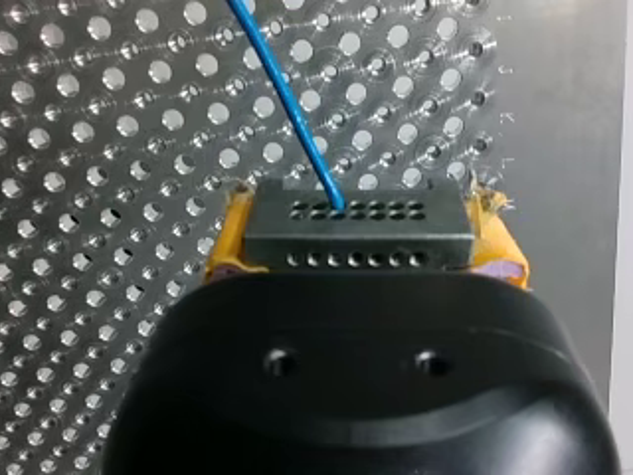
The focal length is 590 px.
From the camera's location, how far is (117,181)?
27.4 centimetres

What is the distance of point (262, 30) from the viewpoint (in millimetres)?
245

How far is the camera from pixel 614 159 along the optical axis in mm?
261

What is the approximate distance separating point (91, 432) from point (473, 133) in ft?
0.841

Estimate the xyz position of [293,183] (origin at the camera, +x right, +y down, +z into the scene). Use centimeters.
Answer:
(-1.0, -2.5, 27.1)

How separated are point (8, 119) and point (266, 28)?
0.120 meters

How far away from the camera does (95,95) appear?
0.259 m

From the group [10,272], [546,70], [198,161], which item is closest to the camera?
[546,70]

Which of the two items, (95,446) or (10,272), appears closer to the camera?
(10,272)

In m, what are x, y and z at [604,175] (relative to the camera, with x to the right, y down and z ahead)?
(0.130, -0.028, 0.264)

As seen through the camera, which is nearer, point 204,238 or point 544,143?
point 544,143

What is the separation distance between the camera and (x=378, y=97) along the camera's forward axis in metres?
0.254

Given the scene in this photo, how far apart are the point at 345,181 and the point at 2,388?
0.215 metres

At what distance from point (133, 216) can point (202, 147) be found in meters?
0.048

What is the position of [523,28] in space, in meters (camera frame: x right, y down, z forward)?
(0.084, -0.085, 0.241)

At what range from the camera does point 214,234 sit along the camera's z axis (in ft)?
0.926

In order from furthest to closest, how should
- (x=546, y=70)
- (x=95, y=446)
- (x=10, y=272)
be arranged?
(x=95, y=446)
(x=10, y=272)
(x=546, y=70)

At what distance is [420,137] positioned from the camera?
0.853 feet

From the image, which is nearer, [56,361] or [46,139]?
[46,139]

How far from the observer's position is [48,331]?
30.7 centimetres

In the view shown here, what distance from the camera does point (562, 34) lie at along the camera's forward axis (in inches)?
9.50

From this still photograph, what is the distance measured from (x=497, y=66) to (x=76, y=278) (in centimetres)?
21.8

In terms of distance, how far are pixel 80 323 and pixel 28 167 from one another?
0.082 meters
